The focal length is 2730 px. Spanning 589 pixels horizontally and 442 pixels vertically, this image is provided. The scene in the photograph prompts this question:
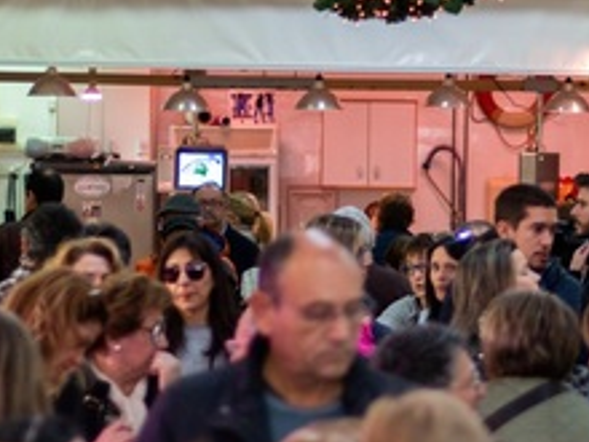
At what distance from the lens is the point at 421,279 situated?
40.6ft

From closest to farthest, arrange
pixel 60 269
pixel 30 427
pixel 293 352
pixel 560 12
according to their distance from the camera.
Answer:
pixel 30 427 → pixel 293 352 → pixel 60 269 → pixel 560 12

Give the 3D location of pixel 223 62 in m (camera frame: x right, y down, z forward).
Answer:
(-0.47, -1.06, 18.37)

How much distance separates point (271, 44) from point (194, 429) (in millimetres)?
13018

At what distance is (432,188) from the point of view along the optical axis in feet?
82.1

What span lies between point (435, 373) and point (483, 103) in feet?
55.8

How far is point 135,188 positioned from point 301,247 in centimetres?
1234

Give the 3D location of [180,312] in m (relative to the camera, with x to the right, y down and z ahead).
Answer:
(-0.38, 0.30, 9.08)

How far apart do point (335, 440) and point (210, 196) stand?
11.9 meters

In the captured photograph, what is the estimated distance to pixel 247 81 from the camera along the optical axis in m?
18.8

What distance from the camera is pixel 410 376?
20.7 ft

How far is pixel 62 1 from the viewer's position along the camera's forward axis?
1843cm

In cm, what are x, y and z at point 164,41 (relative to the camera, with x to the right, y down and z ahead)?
(-87, -120, 1839)

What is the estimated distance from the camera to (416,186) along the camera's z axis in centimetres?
2509

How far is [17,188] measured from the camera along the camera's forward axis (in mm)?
21319

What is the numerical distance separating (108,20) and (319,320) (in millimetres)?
12969

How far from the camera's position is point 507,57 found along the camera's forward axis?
18.4 meters

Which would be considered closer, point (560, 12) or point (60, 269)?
point (60, 269)

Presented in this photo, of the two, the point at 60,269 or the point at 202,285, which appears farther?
the point at 202,285

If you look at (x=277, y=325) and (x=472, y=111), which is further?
(x=472, y=111)

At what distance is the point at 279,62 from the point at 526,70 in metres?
1.66

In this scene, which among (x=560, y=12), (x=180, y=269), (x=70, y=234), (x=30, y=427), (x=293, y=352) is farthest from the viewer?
(x=560, y=12)

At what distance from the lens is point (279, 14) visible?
724 inches
